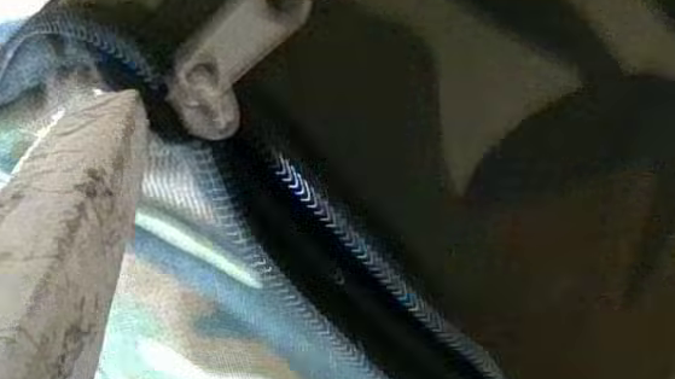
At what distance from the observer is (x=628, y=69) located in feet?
0.611

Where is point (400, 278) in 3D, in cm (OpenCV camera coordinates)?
(1.1, 1.6, 14.2)

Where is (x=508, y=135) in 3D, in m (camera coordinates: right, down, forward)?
(0.037, -0.012, 0.167)

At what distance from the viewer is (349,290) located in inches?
5.67

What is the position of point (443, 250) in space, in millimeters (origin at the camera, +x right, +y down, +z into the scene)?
(21, 12, 152)

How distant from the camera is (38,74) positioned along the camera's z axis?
146 mm

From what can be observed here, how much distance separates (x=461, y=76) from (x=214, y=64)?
0.189 feet

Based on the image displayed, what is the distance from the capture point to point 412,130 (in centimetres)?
15.0

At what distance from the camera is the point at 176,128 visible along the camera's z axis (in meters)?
0.126

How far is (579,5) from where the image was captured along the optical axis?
179 millimetres

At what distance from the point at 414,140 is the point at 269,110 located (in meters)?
0.033

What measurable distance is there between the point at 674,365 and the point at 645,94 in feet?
0.218

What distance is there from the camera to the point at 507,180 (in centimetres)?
16.6

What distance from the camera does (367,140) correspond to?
14.4cm

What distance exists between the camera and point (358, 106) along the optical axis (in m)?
0.143
